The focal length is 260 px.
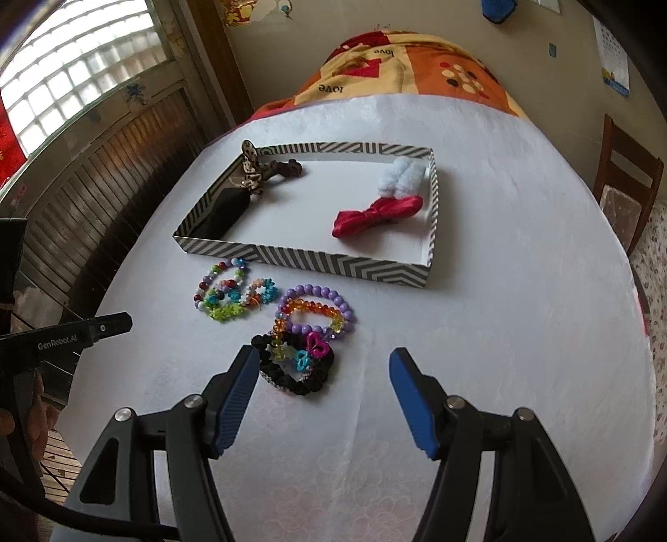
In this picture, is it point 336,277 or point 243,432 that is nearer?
point 243,432

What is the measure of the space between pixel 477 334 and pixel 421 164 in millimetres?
235

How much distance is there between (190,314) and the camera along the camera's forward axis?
0.903 feet

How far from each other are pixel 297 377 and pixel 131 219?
0.554m

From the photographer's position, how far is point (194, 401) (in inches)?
2.83

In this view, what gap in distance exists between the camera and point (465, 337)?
0.203m

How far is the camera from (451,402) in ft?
0.235

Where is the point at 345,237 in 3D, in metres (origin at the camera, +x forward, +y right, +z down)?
(0.291, 0.028, -0.055)

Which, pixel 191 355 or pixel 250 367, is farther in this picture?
pixel 191 355

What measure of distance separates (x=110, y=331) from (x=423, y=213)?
14.02 inches

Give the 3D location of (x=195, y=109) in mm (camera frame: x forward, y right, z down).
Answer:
(562, -379, -524)

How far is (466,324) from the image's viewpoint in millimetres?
209

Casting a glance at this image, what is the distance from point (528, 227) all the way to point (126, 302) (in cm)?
59.3

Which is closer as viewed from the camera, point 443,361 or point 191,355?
point 443,361

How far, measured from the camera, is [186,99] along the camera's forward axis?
0.516 metres

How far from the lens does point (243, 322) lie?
255mm

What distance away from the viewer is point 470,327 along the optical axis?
20.6 centimetres

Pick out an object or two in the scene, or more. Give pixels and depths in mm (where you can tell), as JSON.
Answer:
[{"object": "orange patterned blanket", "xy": [396, 71], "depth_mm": 395}, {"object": "table", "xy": [500, 334], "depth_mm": 195}, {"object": "purple bead bracelet", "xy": [338, 301]}, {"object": "leopard scrunchie", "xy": [254, 171]}, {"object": "red bow", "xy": [375, 215], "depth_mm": 271}, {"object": "wooden chair", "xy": [625, 184]}]
